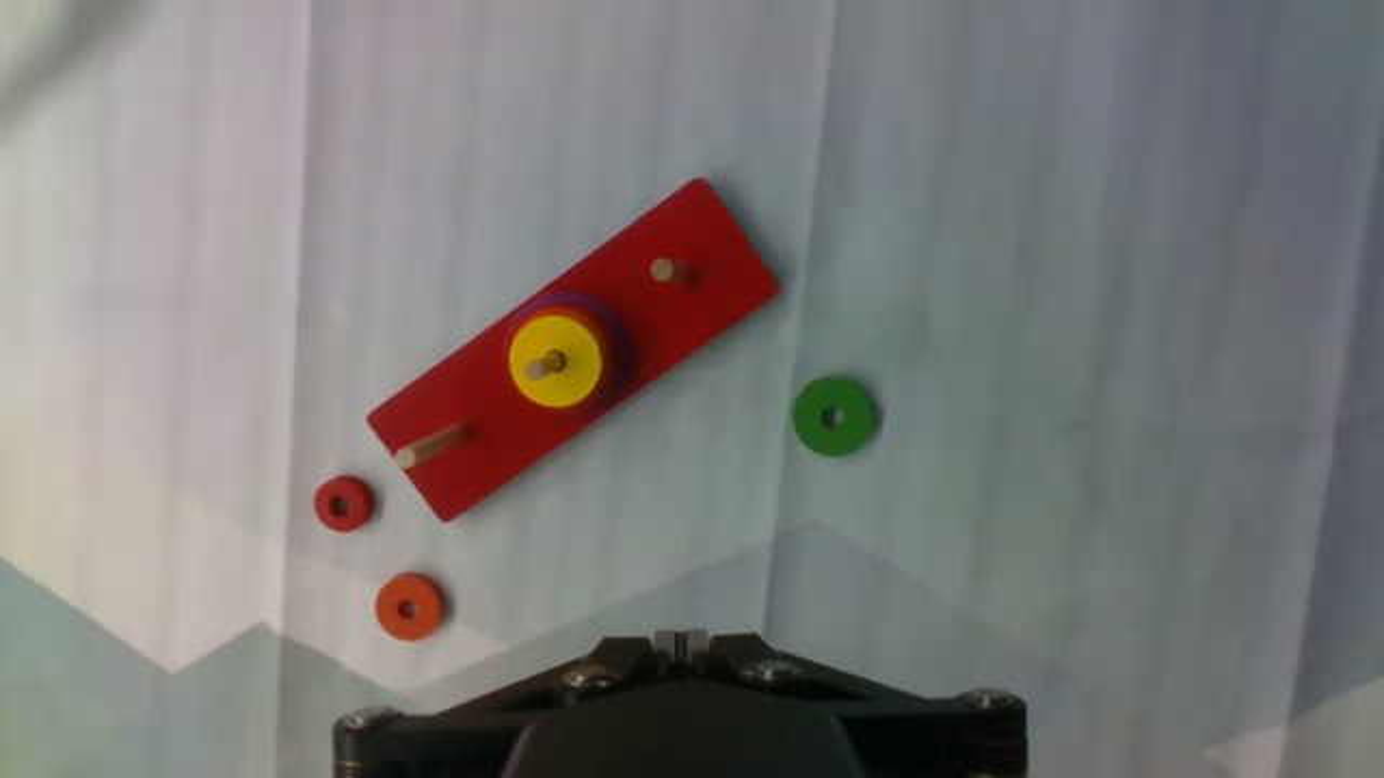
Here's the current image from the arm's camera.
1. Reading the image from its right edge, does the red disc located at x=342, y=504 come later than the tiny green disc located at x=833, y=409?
Yes.
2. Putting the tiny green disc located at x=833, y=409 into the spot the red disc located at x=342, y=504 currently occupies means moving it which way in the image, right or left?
Left.
